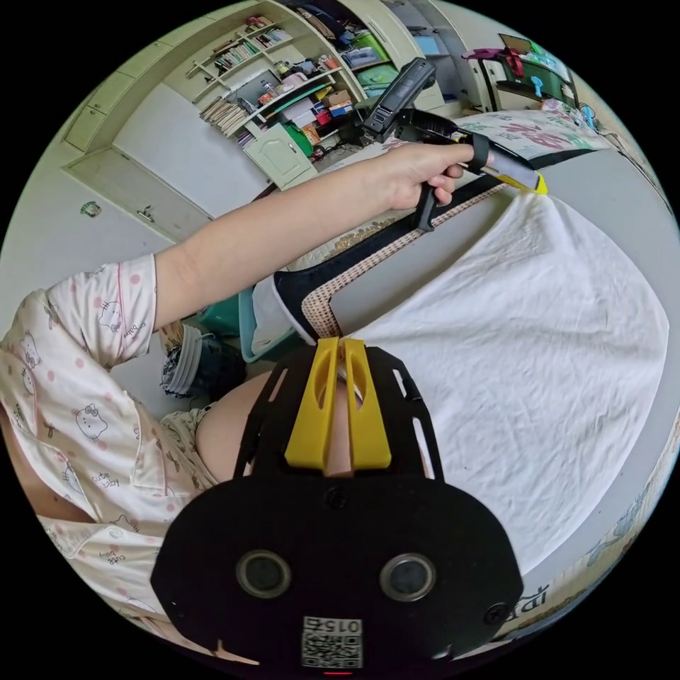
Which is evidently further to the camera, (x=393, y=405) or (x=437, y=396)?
(x=437, y=396)

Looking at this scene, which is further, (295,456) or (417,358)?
(417,358)

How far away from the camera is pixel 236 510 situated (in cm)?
3.9

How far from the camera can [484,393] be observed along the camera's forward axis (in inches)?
5.43

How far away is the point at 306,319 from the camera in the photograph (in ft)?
0.790

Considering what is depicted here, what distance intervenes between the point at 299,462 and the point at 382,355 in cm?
6.7

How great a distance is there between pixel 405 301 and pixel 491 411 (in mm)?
131

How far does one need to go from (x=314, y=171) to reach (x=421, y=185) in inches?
82.30

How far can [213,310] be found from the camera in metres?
0.971

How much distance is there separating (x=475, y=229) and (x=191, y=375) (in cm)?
103.8

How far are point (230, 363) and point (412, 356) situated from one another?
93.5cm

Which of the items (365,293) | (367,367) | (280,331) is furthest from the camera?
(280,331)

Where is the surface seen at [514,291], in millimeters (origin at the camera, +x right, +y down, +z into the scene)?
(168, -53, 147)

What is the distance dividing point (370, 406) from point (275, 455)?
0.041 metres

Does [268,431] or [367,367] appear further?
[367,367]

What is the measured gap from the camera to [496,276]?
0.159 metres

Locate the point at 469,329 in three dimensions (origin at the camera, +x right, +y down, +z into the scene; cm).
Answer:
(11.6, -1.5, 16.0)

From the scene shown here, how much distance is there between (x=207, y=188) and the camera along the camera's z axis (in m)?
1.638

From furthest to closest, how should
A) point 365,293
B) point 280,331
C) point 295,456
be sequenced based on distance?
1. point 280,331
2. point 365,293
3. point 295,456

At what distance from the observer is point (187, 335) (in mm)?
723

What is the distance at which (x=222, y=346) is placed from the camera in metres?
0.892

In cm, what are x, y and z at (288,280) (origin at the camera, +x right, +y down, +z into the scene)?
(-6.9, -8.6, 25.0)

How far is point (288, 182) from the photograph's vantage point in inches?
61.25
